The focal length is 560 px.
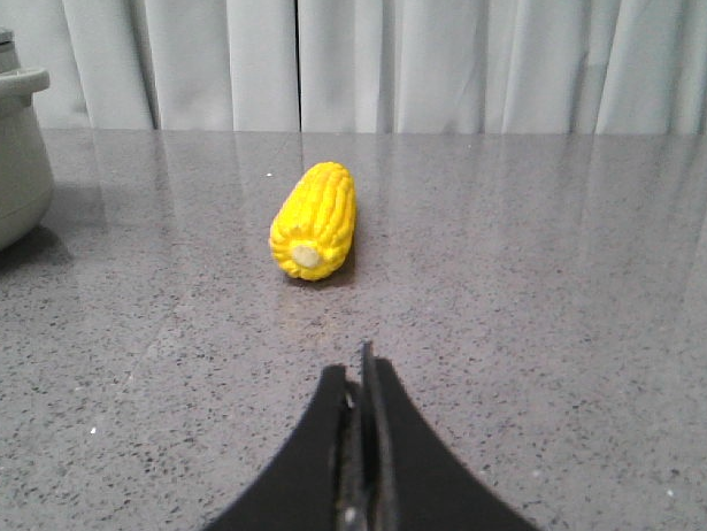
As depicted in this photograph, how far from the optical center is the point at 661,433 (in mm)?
238

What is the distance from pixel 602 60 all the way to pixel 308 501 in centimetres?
76.6

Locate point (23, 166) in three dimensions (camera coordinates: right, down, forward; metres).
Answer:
(-0.217, -0.066, 0.373)

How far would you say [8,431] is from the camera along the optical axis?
23.9 centimetres

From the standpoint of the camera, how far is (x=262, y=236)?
0.430 meters

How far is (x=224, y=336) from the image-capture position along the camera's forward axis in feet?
1.001

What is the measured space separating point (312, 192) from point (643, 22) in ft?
1.771

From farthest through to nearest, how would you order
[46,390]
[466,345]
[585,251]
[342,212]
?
[585,251], [342,212], [466,345], [46,390]

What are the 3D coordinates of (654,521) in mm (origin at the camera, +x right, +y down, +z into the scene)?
(104, 88, 200)

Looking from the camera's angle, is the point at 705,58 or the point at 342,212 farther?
the point at 705,58

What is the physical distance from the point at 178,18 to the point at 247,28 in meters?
0.087

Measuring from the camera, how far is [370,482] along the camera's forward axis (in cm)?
9.3

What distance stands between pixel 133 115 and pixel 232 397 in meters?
0.609

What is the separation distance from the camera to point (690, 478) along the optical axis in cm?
21.7

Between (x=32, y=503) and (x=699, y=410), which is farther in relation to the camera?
(x=699, y=410)

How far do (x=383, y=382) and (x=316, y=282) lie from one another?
0.855 ft

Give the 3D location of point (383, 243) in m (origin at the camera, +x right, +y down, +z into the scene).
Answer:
(0.022, -0.017, 0.419)

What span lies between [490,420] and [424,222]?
23.2cm

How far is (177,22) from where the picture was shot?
70.1 cm

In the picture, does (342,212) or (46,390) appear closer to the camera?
(46,390)

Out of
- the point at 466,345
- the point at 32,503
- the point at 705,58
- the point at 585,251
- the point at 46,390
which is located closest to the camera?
the point at 32,503

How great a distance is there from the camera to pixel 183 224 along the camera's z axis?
0.449m

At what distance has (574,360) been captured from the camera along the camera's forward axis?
0.936 feet
